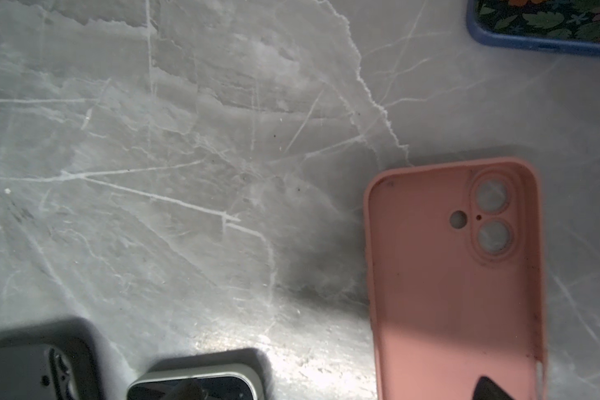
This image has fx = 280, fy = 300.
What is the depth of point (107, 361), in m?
0.15
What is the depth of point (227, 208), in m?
0.14
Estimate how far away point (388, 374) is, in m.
0.14
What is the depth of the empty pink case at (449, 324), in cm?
12.1
